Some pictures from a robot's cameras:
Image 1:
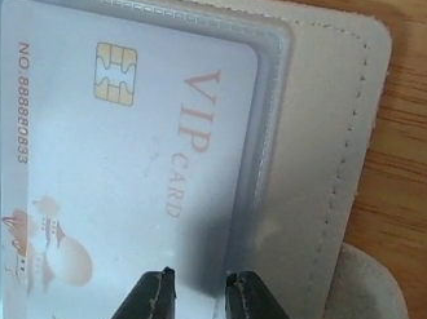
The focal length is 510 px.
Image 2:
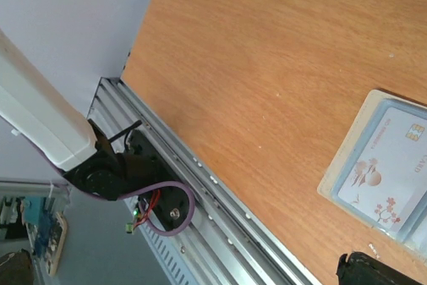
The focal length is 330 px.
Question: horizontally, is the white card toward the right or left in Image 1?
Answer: left

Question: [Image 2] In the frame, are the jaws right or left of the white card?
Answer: left

